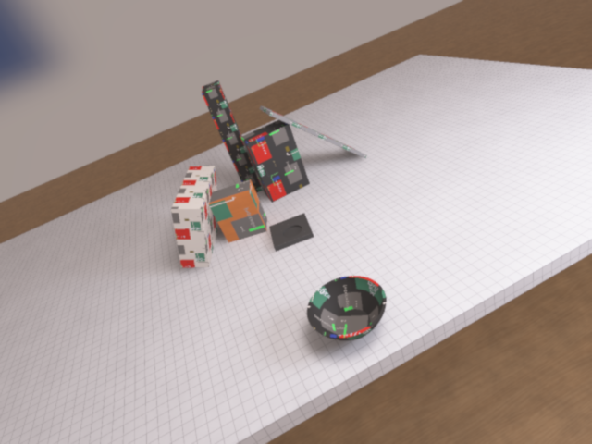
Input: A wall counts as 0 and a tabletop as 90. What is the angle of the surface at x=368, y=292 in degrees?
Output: 33
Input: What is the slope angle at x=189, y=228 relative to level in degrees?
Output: 90
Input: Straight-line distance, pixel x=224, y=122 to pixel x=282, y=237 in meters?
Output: 0.280
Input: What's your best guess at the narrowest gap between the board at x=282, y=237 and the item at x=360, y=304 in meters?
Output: 0.168
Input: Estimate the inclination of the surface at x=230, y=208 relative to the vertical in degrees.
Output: 0
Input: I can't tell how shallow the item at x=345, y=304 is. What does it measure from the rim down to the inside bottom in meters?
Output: 0.034
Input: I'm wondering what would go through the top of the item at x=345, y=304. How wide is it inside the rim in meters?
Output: 0.090
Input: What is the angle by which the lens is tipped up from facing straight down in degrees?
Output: 58
